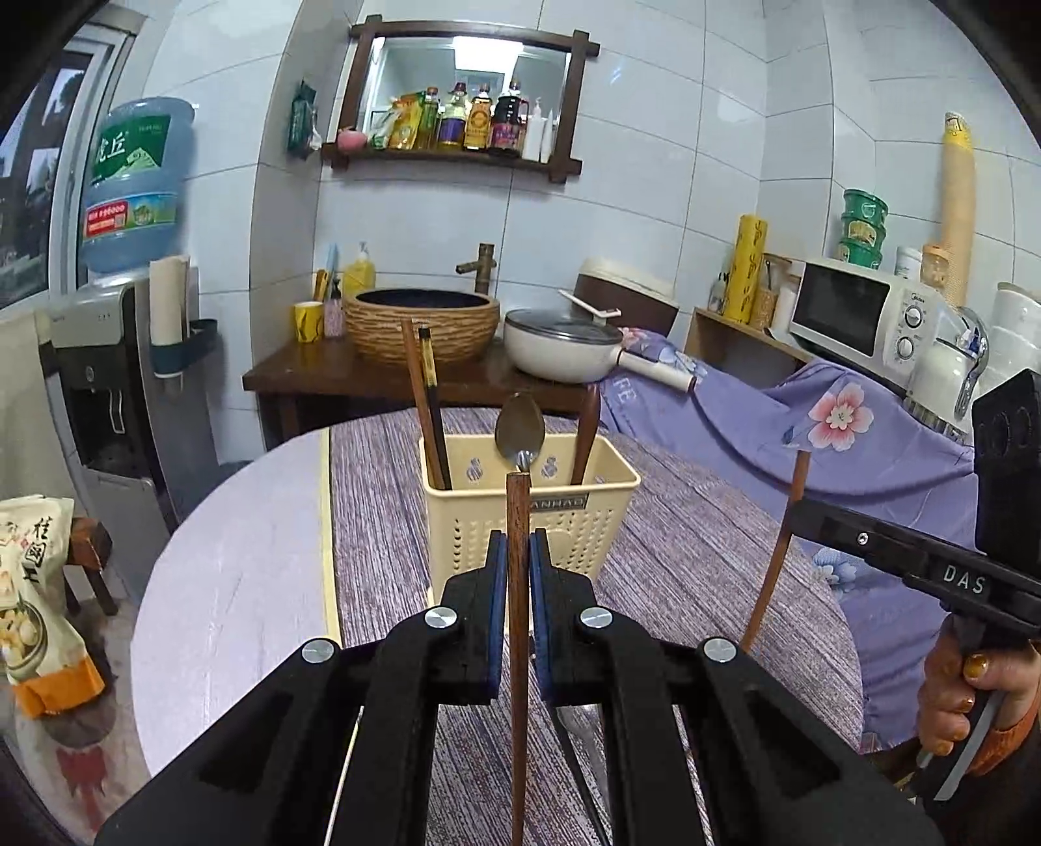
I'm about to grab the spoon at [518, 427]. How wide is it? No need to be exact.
Best guess: 39 mm.
